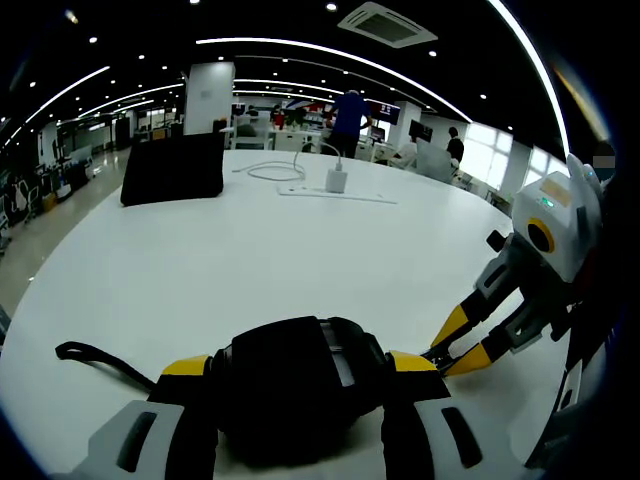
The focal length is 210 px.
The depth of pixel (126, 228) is 0.252m.
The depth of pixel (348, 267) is 0.251m.
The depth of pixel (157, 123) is 3.995m.
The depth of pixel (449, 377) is 0.135m.
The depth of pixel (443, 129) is 4.725m.
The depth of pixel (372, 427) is 0.105m.
